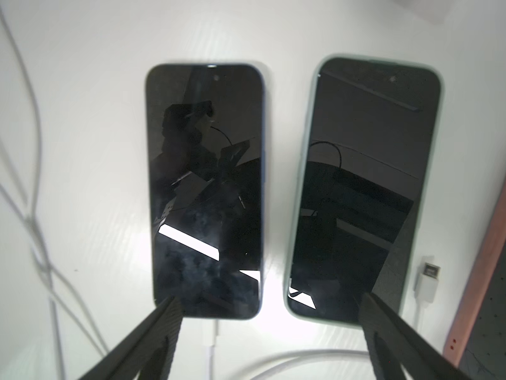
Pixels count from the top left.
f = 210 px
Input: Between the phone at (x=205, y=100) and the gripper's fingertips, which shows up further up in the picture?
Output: the phone at (x=205, y=100)
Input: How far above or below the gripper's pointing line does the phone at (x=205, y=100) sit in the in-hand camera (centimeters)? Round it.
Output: up: 7
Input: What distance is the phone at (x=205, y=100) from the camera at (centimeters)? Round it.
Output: 13
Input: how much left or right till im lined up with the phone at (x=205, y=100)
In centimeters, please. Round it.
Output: left: 4
